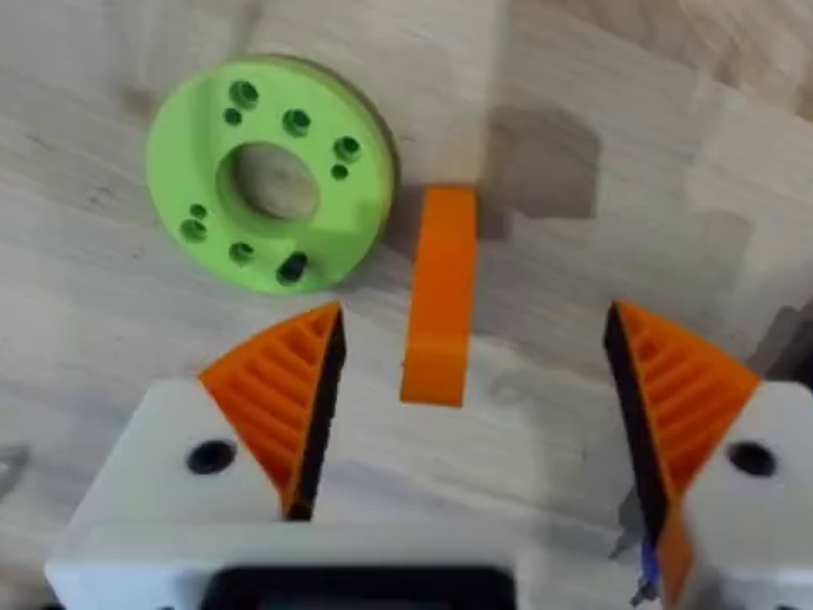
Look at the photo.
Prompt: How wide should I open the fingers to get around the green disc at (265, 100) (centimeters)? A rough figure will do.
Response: 8

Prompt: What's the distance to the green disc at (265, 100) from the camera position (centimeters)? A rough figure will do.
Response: 21

